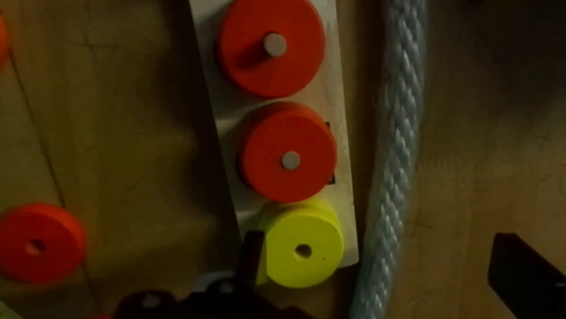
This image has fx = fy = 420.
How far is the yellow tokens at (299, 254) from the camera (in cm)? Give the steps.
Physical span ≈ 3.8 cm
Endpoints: (299, 288), (301, 203)
Span in the image = √((301 - 299)² + (288 - 203)²) = 85 px
Distance = focal length × physical span / span in the image = 420 × 3.8 / 85 = 18.8 cm
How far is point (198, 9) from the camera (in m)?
0.151
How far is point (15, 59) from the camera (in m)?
0.162
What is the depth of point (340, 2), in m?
0.169
